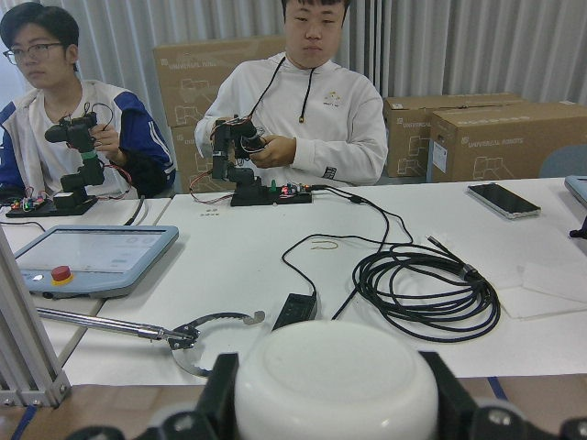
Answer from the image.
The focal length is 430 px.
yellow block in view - no
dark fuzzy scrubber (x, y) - not found
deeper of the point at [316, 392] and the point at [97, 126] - the point at [97, 126]
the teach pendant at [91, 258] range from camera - 0.792 m
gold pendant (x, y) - gold pendant not found
